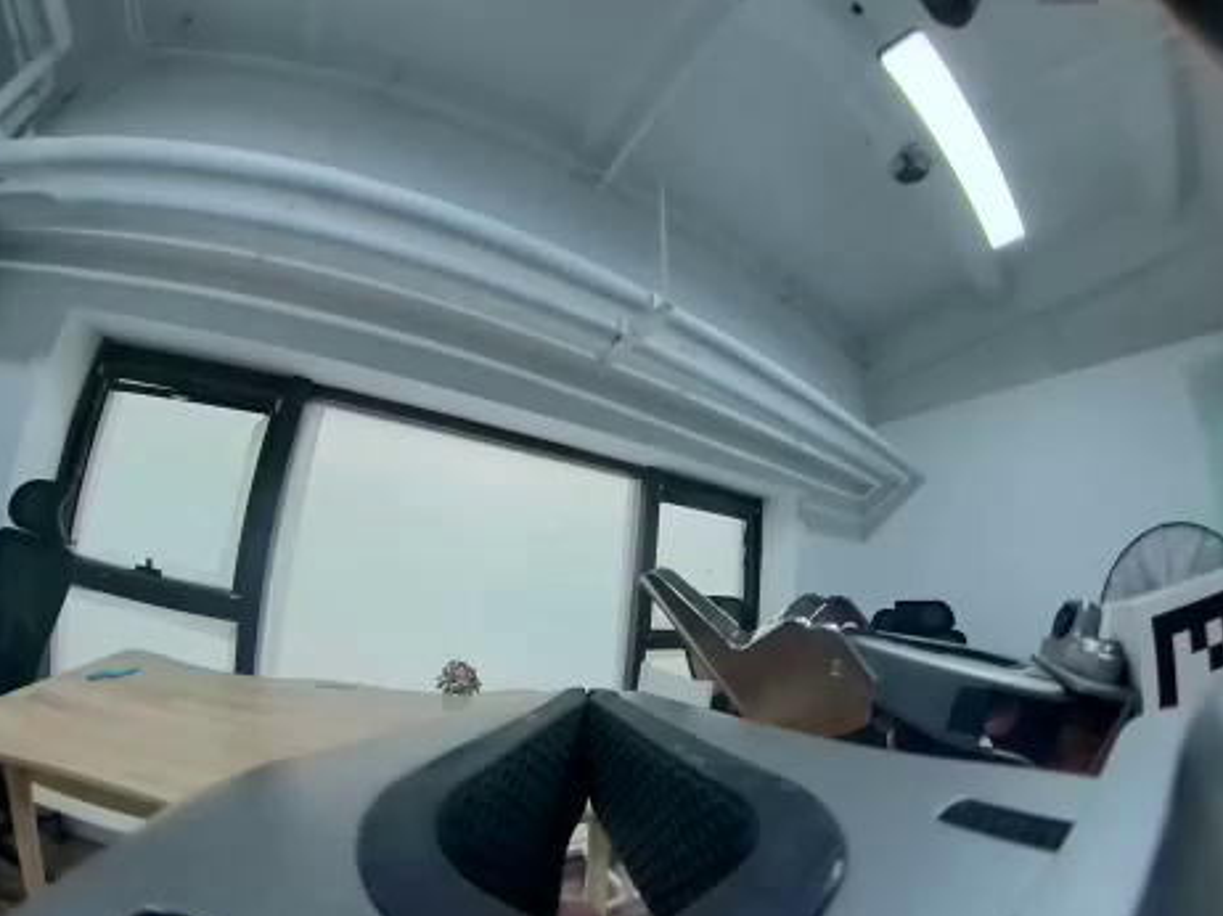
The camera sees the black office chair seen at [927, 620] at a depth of 1516 mm.
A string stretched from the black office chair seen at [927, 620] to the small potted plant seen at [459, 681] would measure 2088 mm.
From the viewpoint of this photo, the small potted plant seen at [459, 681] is 1003 mm away.
